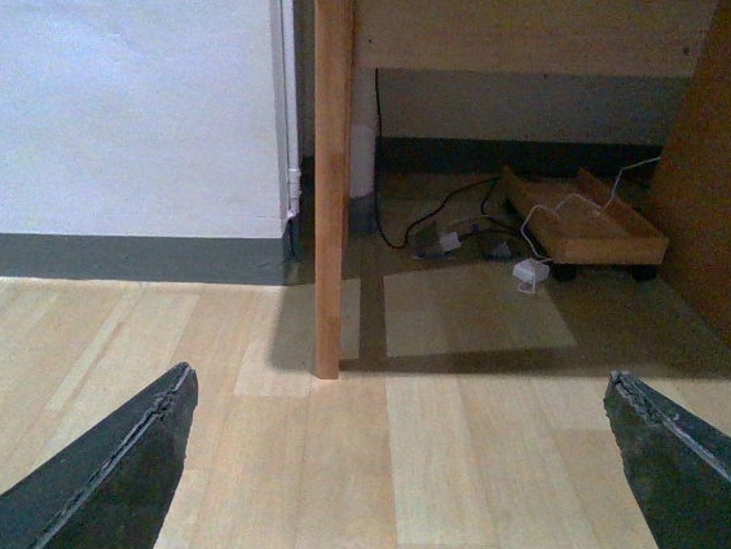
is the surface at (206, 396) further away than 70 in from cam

No.

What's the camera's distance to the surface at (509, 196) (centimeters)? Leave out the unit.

138.6

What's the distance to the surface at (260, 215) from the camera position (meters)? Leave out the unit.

1.009

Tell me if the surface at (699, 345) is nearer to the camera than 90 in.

Yes.

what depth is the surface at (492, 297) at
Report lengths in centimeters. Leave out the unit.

106.8

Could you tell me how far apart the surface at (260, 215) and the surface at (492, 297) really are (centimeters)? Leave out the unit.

49.6

